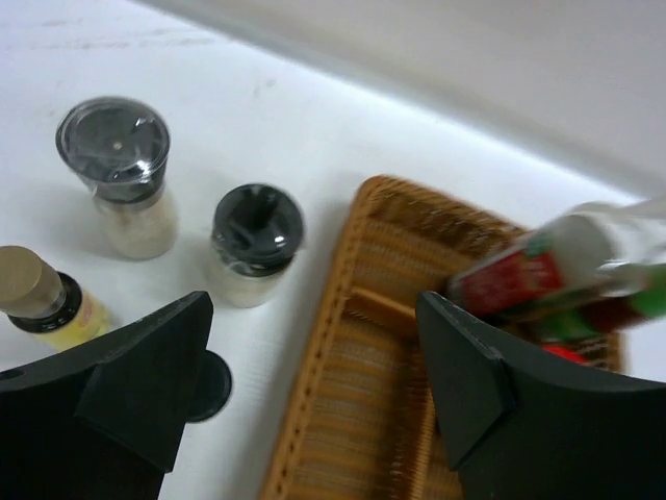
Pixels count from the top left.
Give me the depth of the small bottle seen at <43, 301>.
Answer: 0.196 m.
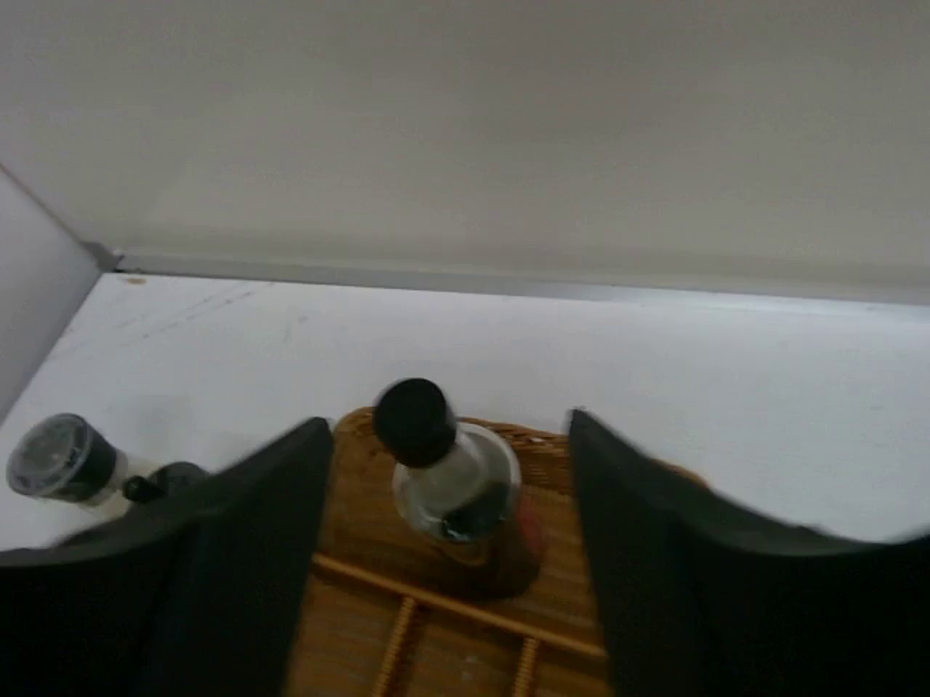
Give me the depth of the small bottle seen at <459, 497>.
Answer: 0.272 m.
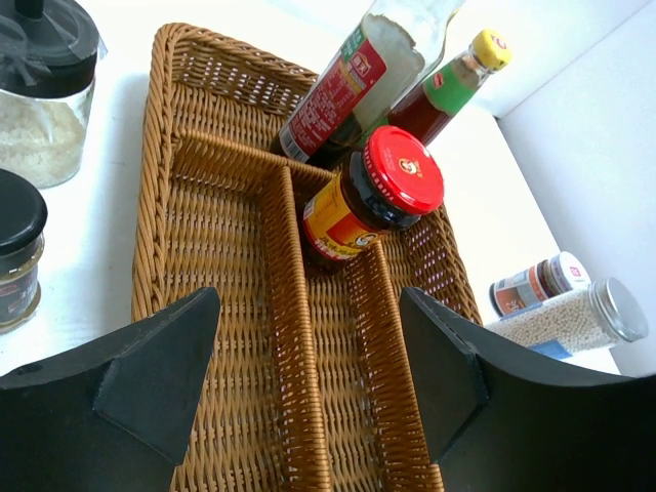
Give me the depth of the tall bottle seen at <395, 45>.
Answer: 0.275 m.
